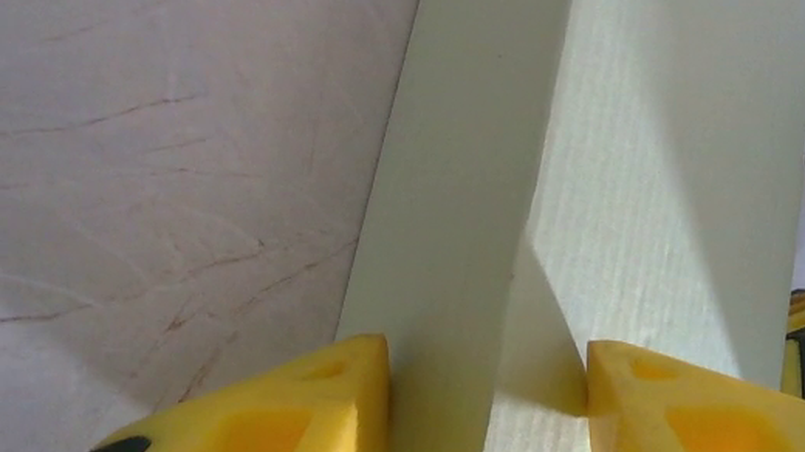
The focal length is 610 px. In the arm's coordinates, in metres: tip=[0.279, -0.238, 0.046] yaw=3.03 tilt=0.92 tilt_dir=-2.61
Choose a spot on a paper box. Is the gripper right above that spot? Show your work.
Paper box: at (615, 81)
Going straight down, the gripper lands at: (487, 374)
Error right in the image ~ 0.017 m
Error up in the image ~ 0.045 m
Image right, in the arm's axes = (cos(yaw), sin(yaw)) = (cos(3.03), sin(3.03)) = (-0.994, 0.111)
Image up, in the arm's axes = (-sin(yaw), cos(yaw)) = (-0.111, -0.994)
Move = error right * image right + error up * image up = 0.017 * (-0.994, 0.111) + 0.045 * (-0.111, -0.994) = (-0.022, -0.043) m
Goal = tip + move = (0.279, -0.238) + (-0.022, -0.043) = (0.257, -0.281) m
Length of the move = sqrt((-0.022)**2 + (-0.043)**2) = 0.048 m
Lined up (within 0.02 m)? 0.048 >= 0.02, so no
